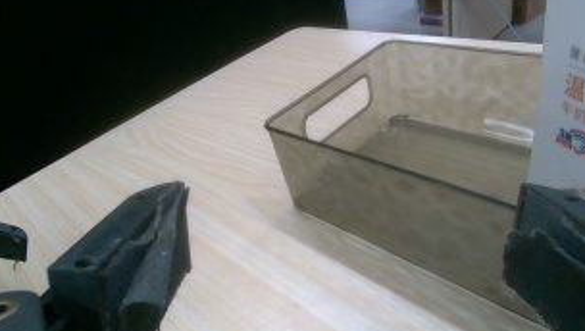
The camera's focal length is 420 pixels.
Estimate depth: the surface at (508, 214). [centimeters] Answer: Somewhere near 17.8 centimeters.
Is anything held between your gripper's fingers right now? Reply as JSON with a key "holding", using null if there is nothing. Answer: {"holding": null}
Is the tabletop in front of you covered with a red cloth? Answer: No, it's bare
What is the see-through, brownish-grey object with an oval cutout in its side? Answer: A plastic storage bin
